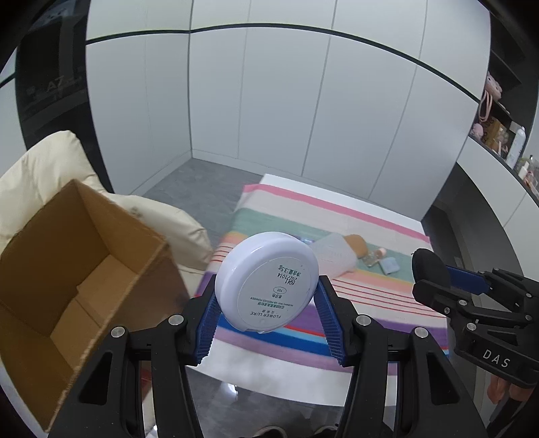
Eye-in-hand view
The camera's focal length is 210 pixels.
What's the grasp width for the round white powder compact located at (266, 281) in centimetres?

5.3

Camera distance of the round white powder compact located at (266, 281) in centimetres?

9.2

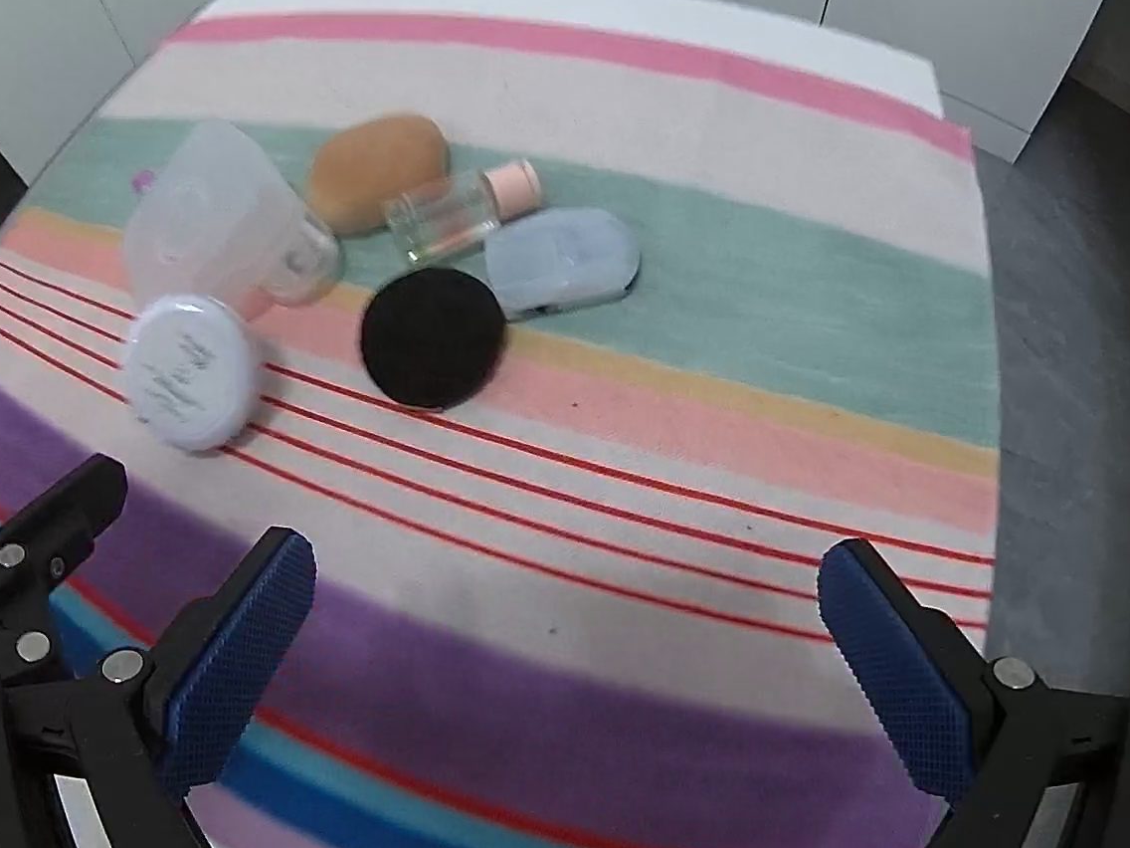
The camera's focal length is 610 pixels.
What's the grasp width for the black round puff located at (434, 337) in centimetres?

5.3

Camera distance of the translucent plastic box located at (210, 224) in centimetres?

20.3

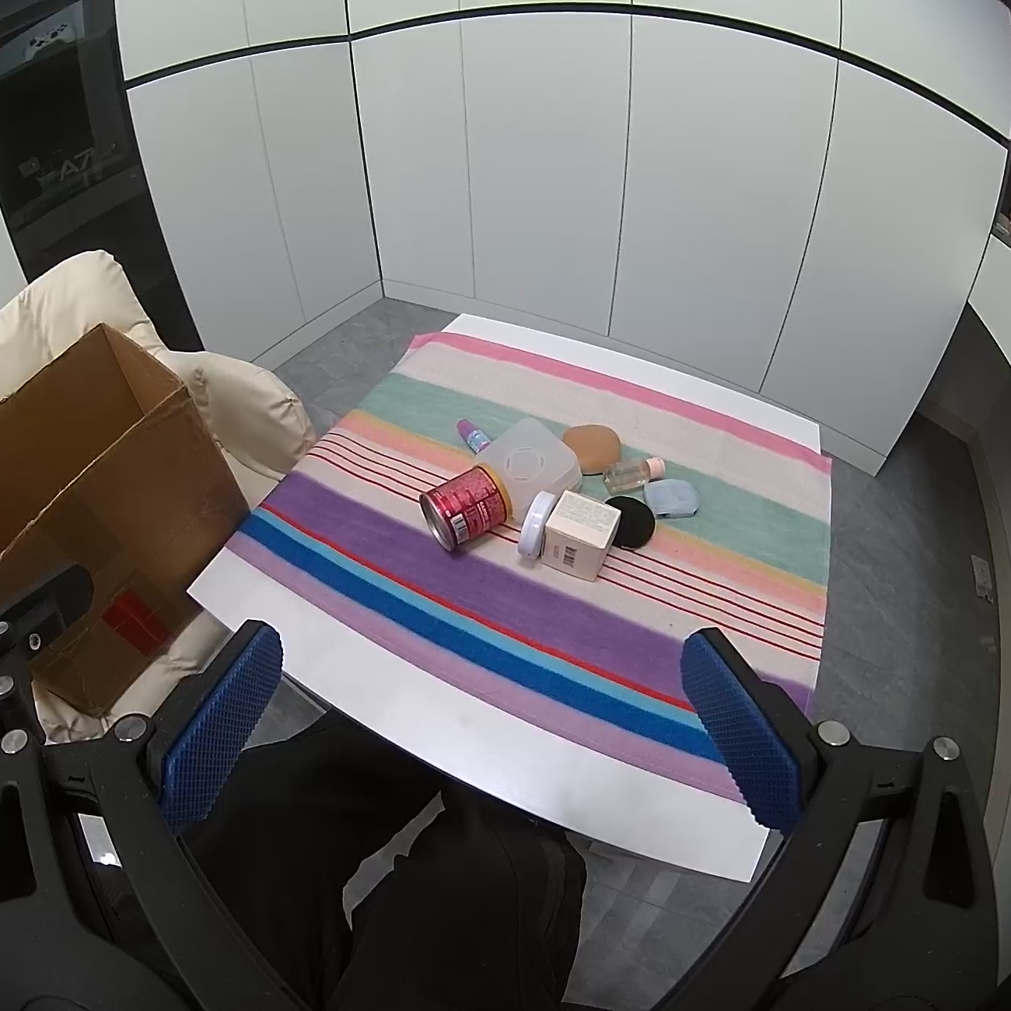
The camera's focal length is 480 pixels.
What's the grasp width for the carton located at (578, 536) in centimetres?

5.4

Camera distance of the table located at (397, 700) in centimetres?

33.3

